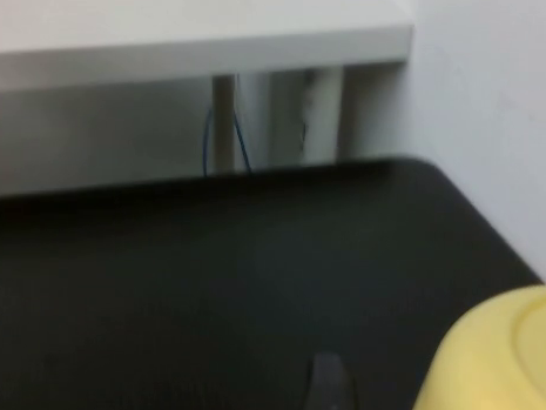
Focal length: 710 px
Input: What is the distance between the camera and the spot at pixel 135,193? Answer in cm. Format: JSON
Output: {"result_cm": 56.2}
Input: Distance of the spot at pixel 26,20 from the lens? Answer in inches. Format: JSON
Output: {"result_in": 24.3}
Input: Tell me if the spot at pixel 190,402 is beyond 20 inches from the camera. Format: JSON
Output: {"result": false}
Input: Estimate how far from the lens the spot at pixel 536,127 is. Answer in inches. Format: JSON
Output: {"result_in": 18.8}
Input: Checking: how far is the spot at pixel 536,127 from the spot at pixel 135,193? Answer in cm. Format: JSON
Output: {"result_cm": 29.9}
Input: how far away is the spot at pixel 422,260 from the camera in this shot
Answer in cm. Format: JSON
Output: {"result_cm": 50.4}
